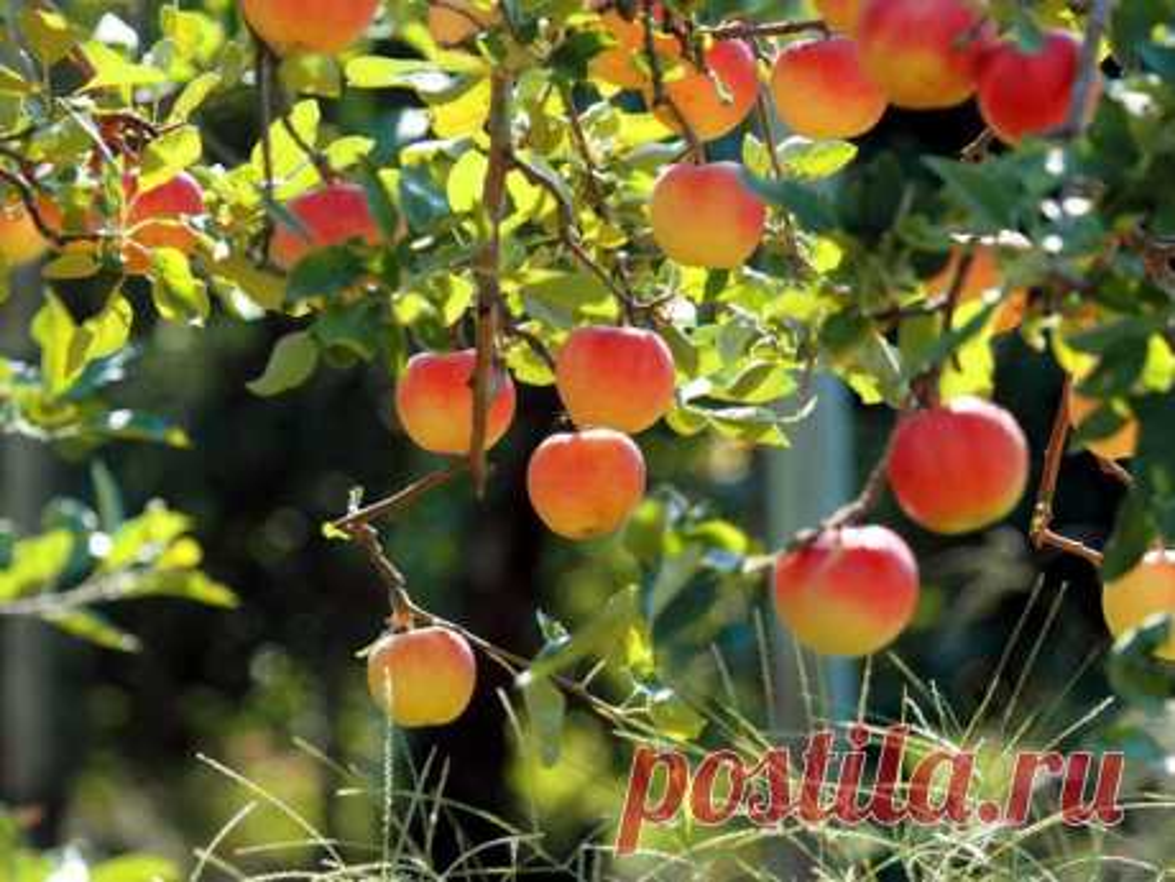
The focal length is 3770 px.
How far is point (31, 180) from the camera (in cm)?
247.0
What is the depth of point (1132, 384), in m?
1.888
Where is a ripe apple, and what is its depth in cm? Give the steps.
Position in the image: (846, 589)
Edges: (777, 609), (915, 571)
Apparent size = sqrt((915 - 777)^2 + (609 - 571)^2) = 143 px
Actual size ≈ 7.4 cm
Distance from the camera = focal length * actual size / apparent size = 3770 * 7.4 / 143 = 195.1 cm
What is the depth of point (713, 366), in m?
2.507
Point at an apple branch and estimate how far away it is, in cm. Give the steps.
Position in the image: (491, 269)
Edges: (476, 489), (501, 70)
Apparent size = sqrt((501 - 476)^2 + (489 - 70)^2) = 420 px
Actual size ≈ 23.6 cm
Distance from the camera = focal length * actual size / apparent size = 3770 * 23.6 / 420 = 211.8 cm
